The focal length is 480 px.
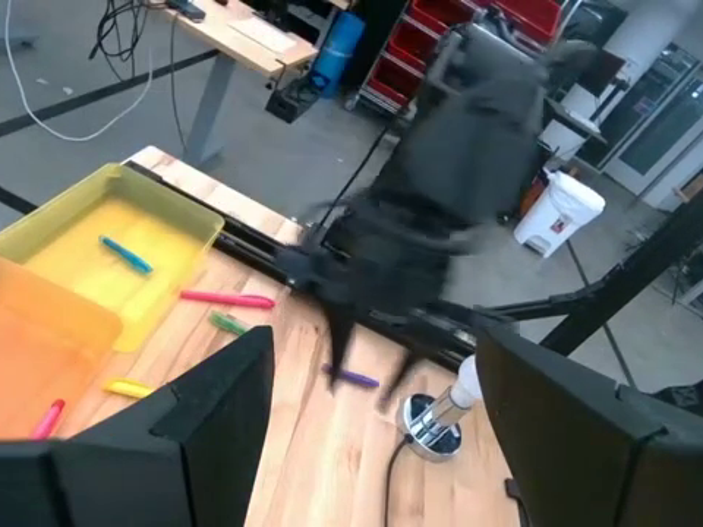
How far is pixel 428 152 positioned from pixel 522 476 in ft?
0.633

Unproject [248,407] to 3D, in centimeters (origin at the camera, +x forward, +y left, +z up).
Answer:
(8.2, 1.8, -2.5)

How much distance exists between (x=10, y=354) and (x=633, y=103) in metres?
5.924

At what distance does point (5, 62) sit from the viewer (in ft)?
7.874

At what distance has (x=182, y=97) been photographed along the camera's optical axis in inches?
120.79

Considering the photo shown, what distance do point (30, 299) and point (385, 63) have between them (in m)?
4.275

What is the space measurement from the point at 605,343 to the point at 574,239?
5.024 feet

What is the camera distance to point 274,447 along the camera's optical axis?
0.540m

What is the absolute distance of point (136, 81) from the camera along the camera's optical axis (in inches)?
115.95

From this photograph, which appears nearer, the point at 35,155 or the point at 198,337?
the point at 198,337

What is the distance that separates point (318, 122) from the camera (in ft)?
12.756

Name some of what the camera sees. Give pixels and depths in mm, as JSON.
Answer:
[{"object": "blue marker", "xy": [129, 255], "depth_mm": 636}]

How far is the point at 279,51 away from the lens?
200.5 centimetres

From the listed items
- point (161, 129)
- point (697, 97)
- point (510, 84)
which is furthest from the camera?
point (697, 97)

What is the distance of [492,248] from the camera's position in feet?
11.908

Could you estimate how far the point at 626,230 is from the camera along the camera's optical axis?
5.281 m

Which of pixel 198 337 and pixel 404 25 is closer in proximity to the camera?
pixel 198 337

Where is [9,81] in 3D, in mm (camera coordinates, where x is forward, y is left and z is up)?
(2290, 1703, 908)
